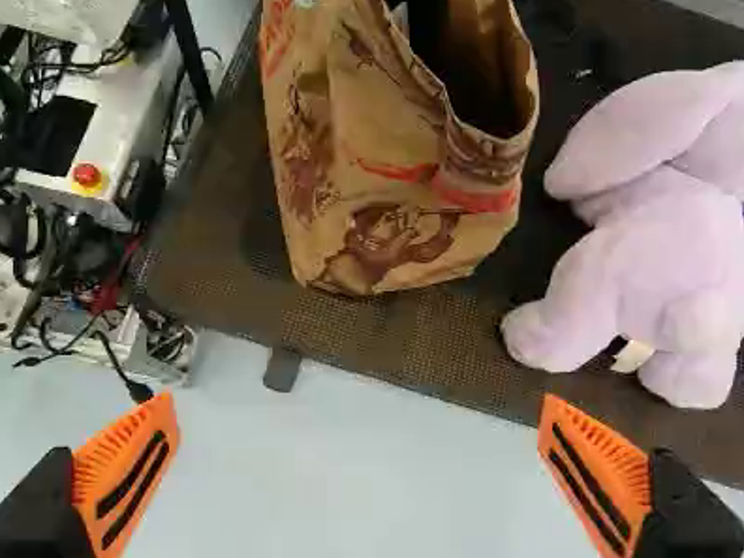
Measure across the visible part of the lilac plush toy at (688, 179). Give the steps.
True size: about 22.5 cm
Edges: (640, 341), (722, 65)
Size in pixels = sqrt((722 - 640)^2 + (341 - 65)^2) = 288 px
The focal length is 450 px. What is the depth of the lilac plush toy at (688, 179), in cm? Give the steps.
Depth = focal length * true size / size in pixels = 450 * 22.5 / 288 = 35.2 cm
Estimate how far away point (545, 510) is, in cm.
106.2
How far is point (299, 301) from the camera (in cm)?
45.8
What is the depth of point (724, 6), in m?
0.627
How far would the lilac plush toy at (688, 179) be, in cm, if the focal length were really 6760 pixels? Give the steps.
Depth = focal length * true size / size in pixels = 6760 * 22.5 / 288 = 528.1 cm
